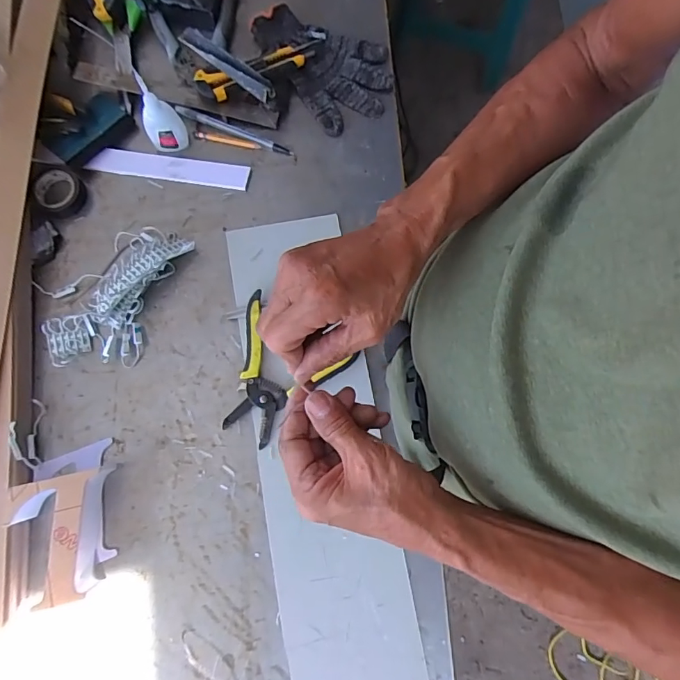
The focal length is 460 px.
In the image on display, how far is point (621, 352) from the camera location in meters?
0.229

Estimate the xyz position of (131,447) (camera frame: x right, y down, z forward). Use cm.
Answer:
(-23.2, 12.0, 51.0)

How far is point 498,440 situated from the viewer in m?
0.288

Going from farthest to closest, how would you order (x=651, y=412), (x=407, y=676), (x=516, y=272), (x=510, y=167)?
1. (x=407, y=676)
2. (x=510, y=167)
3. (x=516, y=272)
4. (x=651, y=412)

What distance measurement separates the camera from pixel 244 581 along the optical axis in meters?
0.484

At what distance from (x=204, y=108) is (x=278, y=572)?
1.810 ft

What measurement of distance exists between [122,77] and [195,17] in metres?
0.123

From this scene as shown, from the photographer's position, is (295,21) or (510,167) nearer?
(510,167)

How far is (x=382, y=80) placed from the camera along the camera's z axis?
599 millimetres

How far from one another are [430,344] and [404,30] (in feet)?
4.271

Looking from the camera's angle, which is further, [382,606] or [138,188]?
[138,188]

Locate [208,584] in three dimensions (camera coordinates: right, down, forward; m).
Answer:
(-0.139, 0.257, 0.483)

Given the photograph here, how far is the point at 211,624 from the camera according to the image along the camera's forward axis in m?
0.474

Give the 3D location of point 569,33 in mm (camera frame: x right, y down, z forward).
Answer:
(171, -229, 342)

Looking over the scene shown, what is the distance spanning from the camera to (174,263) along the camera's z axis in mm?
547

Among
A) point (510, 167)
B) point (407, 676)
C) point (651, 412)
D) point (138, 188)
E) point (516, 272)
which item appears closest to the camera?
point (651, 412)

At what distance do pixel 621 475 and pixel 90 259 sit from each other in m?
0.568

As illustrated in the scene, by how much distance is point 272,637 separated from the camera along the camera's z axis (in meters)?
0.475

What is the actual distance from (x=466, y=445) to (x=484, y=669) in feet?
3.785

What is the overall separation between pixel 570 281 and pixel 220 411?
0.385 m

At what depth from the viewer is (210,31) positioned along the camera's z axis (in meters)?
0.593

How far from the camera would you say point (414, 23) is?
50.91 inches

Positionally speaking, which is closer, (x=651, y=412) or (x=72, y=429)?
(x=651, y=412)
